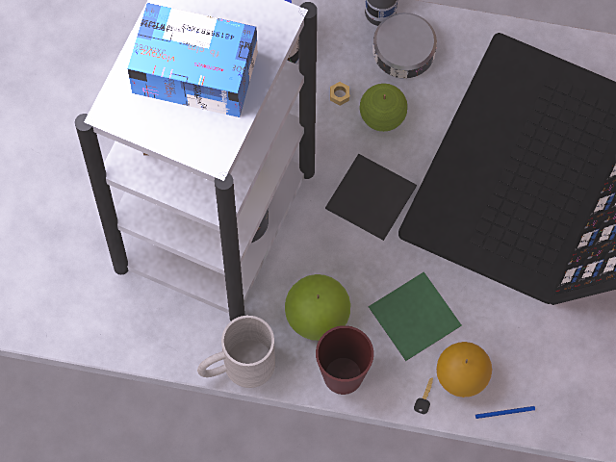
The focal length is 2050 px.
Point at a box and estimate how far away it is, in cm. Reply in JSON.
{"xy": [192, 60], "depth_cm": 216.0}
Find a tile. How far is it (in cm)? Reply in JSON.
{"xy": [415, 316], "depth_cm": 264.1}
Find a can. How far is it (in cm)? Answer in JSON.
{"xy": [404, 45], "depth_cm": 273.5}
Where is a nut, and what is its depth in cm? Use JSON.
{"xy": [340, 88], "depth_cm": 274.5}
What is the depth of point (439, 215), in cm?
267.8
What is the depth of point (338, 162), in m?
2.716
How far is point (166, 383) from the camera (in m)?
2.626
